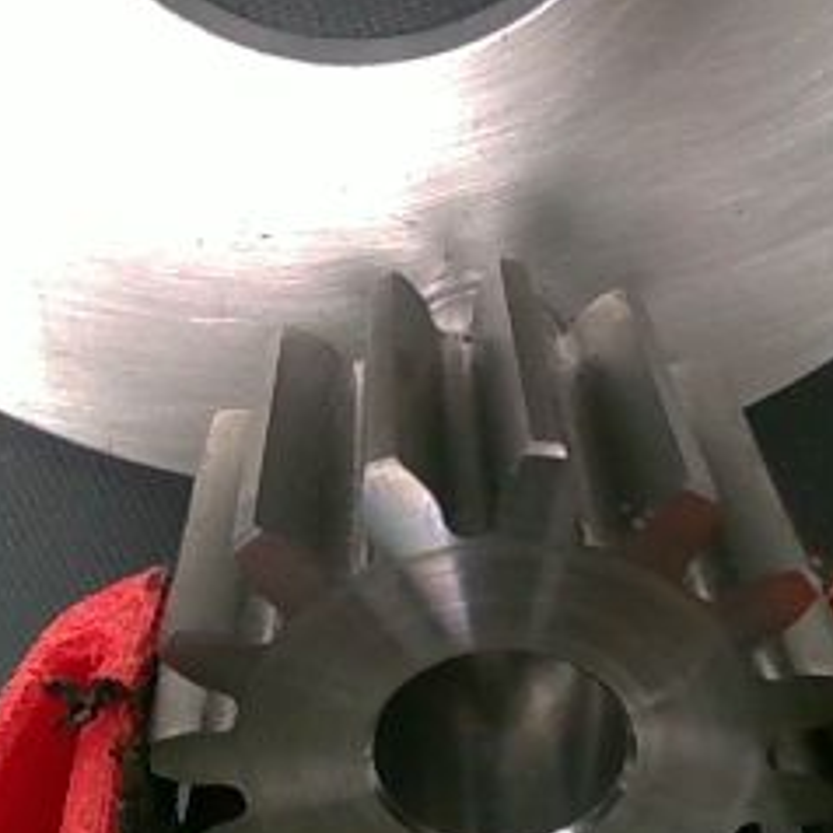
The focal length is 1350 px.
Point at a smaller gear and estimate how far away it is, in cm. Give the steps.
Position in the image: (505, 666)
Edge pixels: (171, 780), (777, 505)
Apparent size = sqrt((777 - 171)^2 + (780 - 505)^2) = 665 px
True size: about 3.9 cm
Distance from the camera = focal length * true size / apparent size = 1350 * 3.9 / 665 = 7.9 cm
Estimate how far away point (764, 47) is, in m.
0.108
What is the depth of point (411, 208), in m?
0.116
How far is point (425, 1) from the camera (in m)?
0.113
